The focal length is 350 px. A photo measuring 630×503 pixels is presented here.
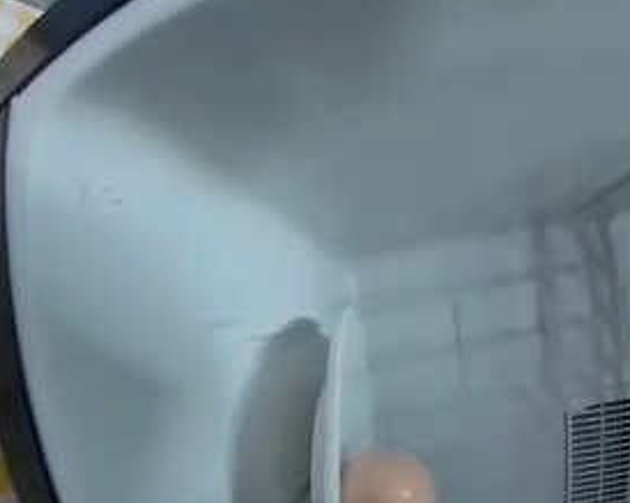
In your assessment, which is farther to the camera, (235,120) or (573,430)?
(573,430)

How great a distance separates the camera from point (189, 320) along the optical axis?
85mm

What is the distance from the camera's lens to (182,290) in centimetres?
8.5

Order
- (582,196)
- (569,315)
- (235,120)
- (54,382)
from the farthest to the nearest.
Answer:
(569,315) > (582,196) > (235,120) > (54,382)

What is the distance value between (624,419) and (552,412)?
0.058 meters

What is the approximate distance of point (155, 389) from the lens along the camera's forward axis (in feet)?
0.233

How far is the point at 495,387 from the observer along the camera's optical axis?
0.674ft

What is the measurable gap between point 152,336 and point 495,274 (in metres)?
0.214

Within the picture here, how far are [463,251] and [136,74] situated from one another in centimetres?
21.5

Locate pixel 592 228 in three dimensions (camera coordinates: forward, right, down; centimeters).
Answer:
(20.4, 18.7, -2.5)

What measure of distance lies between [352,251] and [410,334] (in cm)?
6.9

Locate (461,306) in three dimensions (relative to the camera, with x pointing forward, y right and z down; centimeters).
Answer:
(22.2, 9.9, 3.4)

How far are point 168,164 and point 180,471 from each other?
0.242 feet

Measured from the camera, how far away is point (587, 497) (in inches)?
6.65

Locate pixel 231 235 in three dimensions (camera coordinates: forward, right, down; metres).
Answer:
(0.106, -0.025, -0.005)

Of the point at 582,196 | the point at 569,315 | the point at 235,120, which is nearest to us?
the point at 235,120

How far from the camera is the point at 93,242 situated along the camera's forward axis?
6.7 centimetres

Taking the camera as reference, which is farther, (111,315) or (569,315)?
(569,315)

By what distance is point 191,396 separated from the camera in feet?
0.262

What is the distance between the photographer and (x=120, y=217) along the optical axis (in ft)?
0.237

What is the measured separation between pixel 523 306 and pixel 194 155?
0.218m

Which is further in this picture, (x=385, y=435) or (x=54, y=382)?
(x=385, y=435)

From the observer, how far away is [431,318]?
0.741 ft
